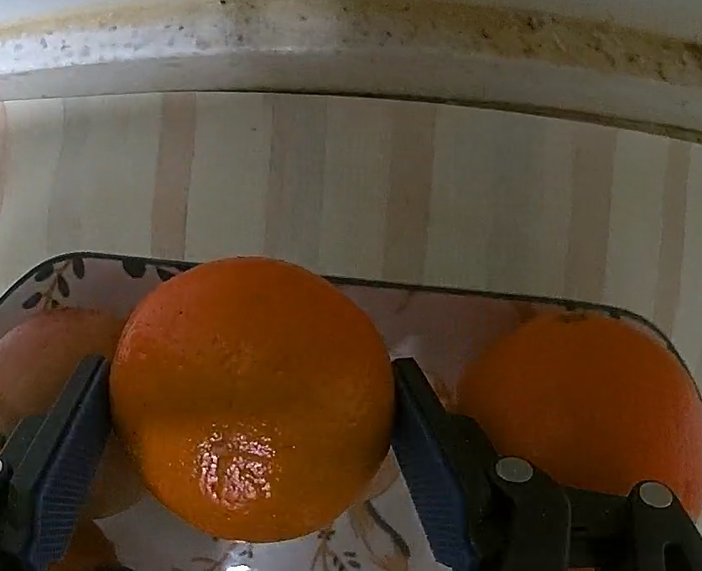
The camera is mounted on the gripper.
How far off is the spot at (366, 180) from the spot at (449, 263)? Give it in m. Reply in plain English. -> The spot at (366, 180) lies at a distance from the spot at (449, 263) of about 0.037 m.
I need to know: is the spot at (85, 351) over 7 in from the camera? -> no
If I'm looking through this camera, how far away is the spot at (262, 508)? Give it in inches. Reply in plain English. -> Looking through the camera, the spot at (262, 508) is about 3.5 in away.
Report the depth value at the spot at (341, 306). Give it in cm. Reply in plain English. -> The range from the camera to the spot at (341, 306) is 10.3 cm.
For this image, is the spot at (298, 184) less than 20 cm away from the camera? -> yes
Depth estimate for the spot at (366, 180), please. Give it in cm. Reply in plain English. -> In this image, the depth of the spot at (366, 180) is roughly 16.2 cm.
